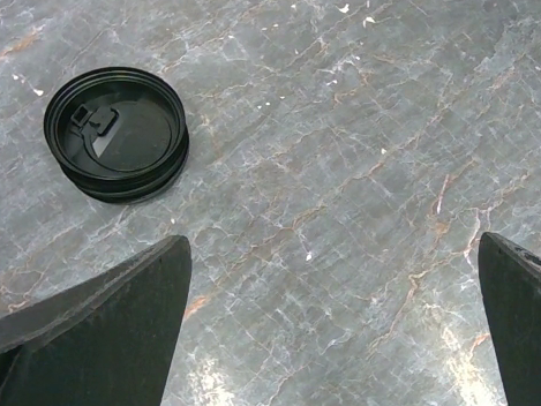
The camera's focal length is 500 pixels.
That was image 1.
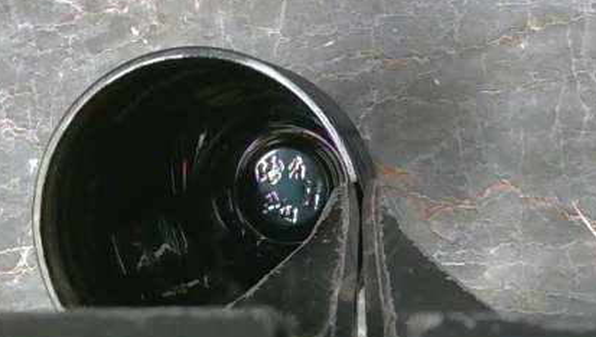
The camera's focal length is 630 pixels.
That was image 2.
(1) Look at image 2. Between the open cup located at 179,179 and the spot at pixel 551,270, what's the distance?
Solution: Estimated: 15.6 centimeters.
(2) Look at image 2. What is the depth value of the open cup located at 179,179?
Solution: It's roughly 20.2 centimeters from the lens.
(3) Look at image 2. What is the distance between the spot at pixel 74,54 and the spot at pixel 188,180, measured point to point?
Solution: About 13.6 centimeters, straight-line.
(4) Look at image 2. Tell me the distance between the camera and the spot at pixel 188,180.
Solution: Somewhere near 20.4 centimeters.
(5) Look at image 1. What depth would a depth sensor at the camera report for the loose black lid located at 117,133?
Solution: The camera is 37.2 centimeters from the loose black lid located at 117,133.
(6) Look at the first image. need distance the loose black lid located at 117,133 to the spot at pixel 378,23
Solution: Estimated: 24.4 centimeters.
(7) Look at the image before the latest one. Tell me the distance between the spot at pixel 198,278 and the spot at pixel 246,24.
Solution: It comes to 22.3 centimeters.
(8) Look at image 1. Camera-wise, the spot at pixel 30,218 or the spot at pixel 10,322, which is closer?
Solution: The spot at pixel 10,322 is the nearer one.
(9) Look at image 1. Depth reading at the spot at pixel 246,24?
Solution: I'd estimate 44.0 centimeters.
